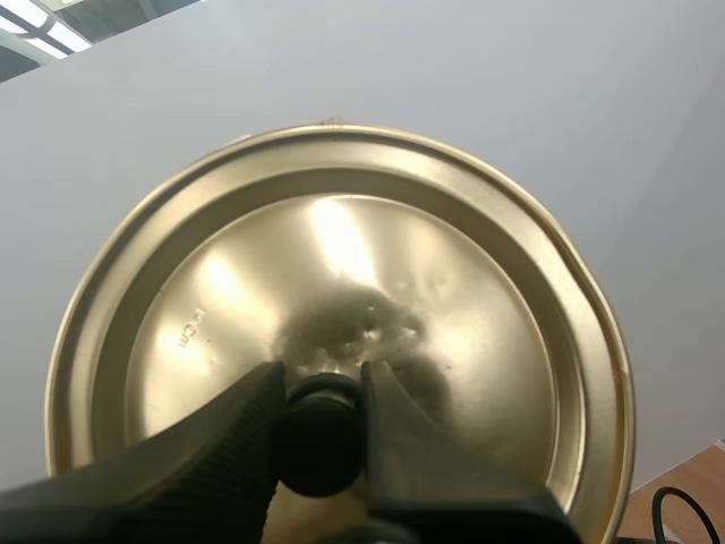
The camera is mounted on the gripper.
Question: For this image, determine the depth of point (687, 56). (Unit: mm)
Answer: 501 millimetres

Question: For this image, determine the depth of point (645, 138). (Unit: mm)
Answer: 515 millimetres

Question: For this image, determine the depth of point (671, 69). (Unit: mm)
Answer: 501 millimetres

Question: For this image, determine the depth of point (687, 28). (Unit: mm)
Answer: 494 millimetres

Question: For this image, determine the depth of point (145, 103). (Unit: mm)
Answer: 401 millimetres

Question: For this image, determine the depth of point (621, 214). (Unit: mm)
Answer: 533 millimetres

